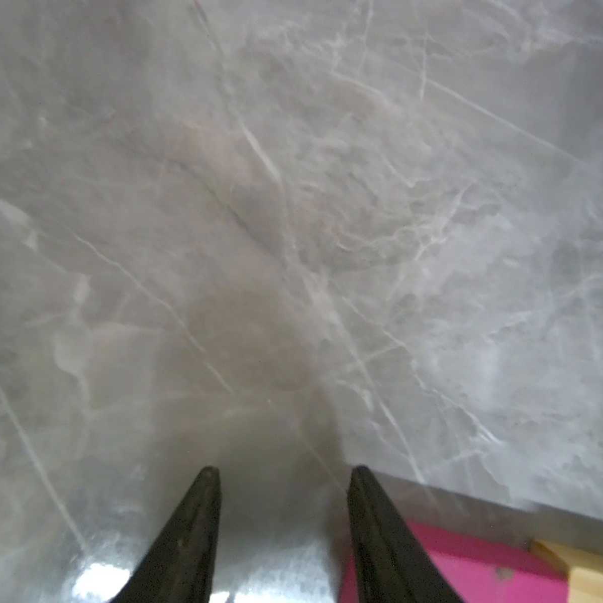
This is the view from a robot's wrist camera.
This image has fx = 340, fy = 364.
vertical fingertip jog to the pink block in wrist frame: 18 millimeters down
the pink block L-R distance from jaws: 58 millimeters right
